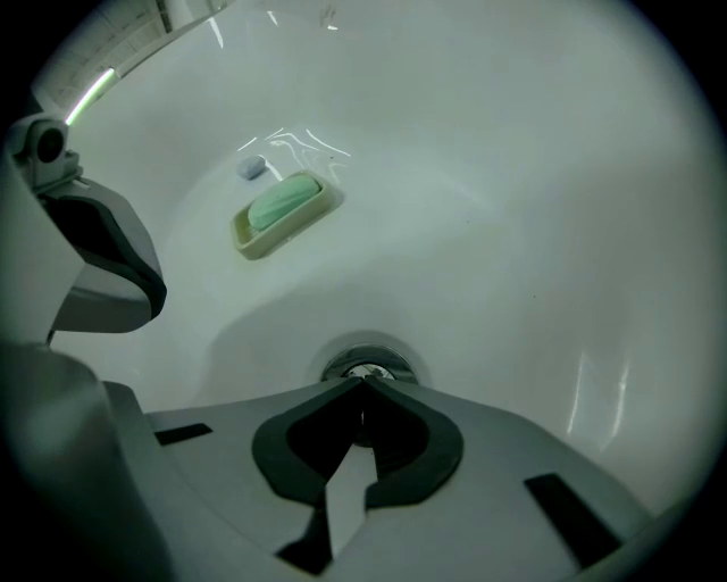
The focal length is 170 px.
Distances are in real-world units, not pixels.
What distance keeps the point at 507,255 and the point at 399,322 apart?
0.425 feet

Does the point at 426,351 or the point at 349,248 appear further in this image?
the point at 349,248

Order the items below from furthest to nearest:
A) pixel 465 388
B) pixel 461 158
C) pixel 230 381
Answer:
pixel 461 158 > pixel 230 381 > pixel 465 388

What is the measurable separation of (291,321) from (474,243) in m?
0.19

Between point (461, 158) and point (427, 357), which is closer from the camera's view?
point (427, 357)

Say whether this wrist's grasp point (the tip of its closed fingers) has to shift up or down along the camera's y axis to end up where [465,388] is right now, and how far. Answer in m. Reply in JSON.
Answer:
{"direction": "down", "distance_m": 0.025}

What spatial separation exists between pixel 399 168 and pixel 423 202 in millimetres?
70

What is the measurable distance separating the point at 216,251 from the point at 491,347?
0.34 metres

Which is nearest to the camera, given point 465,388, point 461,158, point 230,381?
point 465,388

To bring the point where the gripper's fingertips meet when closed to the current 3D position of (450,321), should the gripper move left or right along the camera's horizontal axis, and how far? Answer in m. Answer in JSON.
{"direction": "right", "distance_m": 0.077}

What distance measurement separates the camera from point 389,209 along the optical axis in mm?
174

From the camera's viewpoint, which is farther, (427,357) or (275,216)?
(275,216)

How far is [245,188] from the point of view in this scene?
24.0 centimetres

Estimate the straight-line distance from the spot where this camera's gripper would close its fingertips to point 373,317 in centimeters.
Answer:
4.6

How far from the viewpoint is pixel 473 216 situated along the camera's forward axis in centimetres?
15.9

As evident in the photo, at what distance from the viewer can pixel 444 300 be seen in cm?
13.6

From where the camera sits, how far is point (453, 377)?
115 mm

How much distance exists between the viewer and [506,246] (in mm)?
144

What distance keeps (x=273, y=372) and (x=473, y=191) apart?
0.947 feet

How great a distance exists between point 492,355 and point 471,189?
187 mm

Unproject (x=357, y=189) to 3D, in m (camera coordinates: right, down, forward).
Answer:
(-0.008, -0.122, 0.191)

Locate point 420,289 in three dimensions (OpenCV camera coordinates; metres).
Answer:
(0.048, 0.000, 0.142)

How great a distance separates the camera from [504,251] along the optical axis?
14.2cm

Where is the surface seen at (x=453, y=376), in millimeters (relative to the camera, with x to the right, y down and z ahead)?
(69, 67, 115)

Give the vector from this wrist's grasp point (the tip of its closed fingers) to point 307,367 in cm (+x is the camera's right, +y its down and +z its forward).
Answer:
(-4.1, 1.2, 2.6)

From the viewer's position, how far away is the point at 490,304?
12.9 centimetres

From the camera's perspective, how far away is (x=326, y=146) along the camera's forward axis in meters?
0.24
